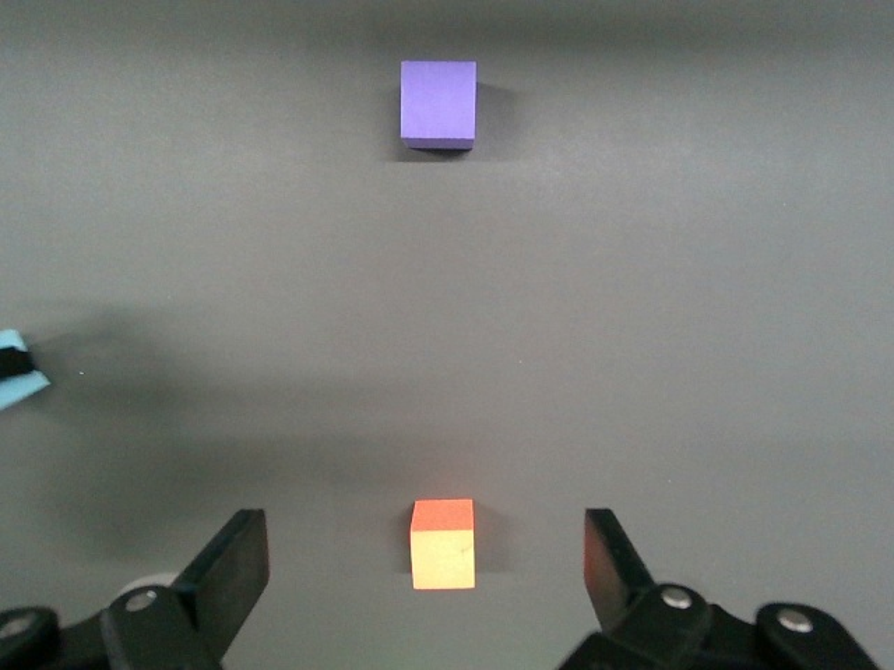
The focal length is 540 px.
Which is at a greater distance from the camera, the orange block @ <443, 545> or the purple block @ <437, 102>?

The orange block is more distant.

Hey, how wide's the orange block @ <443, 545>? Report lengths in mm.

Probably around 61 millimeters.

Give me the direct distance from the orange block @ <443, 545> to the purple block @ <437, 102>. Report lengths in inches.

My estimate is 15.5 inches.

